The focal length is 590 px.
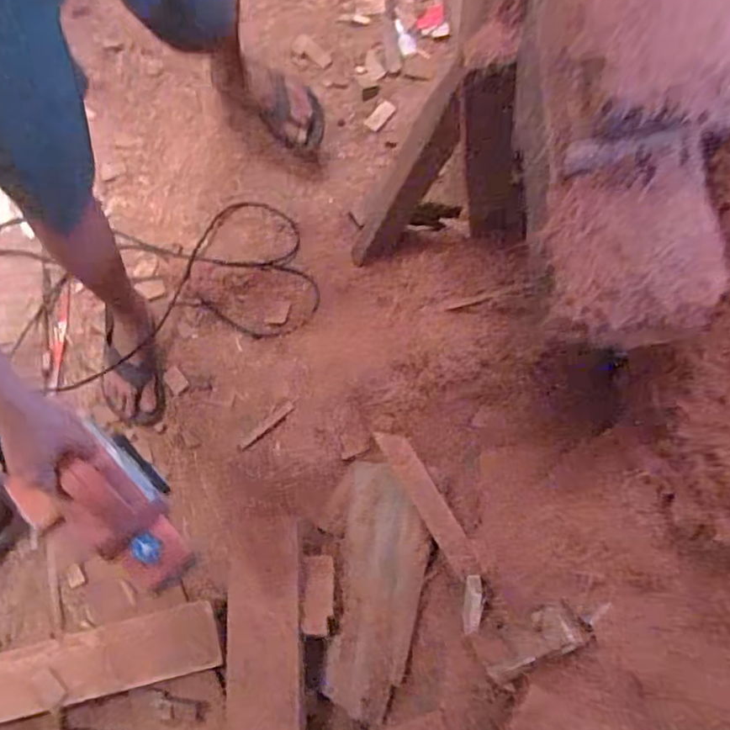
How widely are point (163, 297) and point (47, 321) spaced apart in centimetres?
24.9

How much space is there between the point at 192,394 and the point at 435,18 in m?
1.148

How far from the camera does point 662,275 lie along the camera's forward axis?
0.638 metres

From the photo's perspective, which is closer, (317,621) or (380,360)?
(317,621)

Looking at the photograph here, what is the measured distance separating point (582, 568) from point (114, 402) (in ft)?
2.803

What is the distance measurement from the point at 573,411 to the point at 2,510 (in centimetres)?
96.9

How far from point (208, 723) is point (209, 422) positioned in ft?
1.793

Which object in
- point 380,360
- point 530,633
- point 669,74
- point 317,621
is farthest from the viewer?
point 380,360

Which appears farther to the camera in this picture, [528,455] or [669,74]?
[528,455]

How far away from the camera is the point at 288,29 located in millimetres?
1604

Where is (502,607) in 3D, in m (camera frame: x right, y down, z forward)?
(0.184, 0.339, 0.814)

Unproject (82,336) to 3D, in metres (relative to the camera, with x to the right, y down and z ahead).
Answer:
(-0.594, -0.056, 1.185)

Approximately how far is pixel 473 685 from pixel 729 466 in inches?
16.94

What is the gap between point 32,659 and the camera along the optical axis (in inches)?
35.47

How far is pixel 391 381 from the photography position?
1.103 m

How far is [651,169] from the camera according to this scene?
65.4 cm

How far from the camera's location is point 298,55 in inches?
62.13

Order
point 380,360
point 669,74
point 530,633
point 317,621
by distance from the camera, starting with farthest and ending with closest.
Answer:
point 380,360 > point 317,621 > point 530,633 > point 669,74

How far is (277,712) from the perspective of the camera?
83.3cm

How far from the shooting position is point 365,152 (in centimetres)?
150.4

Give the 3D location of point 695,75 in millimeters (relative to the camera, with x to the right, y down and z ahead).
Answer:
(265, -232, 595)

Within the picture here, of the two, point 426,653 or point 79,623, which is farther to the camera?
point 79,623

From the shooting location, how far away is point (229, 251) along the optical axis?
4.260 ft
